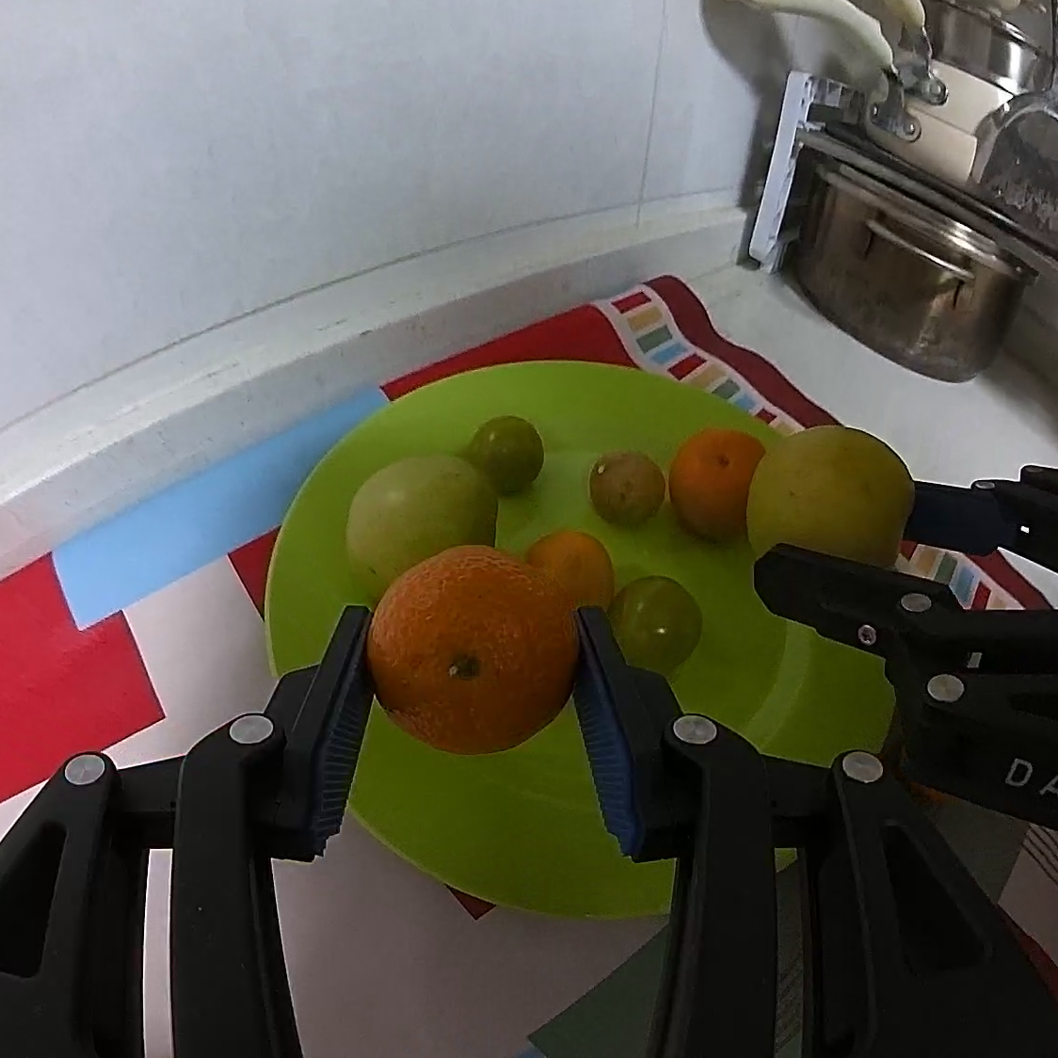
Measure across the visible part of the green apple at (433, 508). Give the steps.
Actual size ~ 4.7 cm
Opposite edges: (345, 551), (488, 482)
Apparent size = sqrt((488 - 345)**2 + (551 - 482)**2) = 159 px
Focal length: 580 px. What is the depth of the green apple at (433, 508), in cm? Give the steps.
Distance from the camera = focal length * actual size / apparent size = 580 * 4.7 / 159 = 17.1 cm
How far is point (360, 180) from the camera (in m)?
0.208
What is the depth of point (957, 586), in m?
0.193
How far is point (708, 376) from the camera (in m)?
0.286
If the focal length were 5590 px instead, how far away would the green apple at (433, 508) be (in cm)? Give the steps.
Distance from the camera = focal length * actual size / apparent size = 5590 * 4.7 / 159 = 165.2 cm
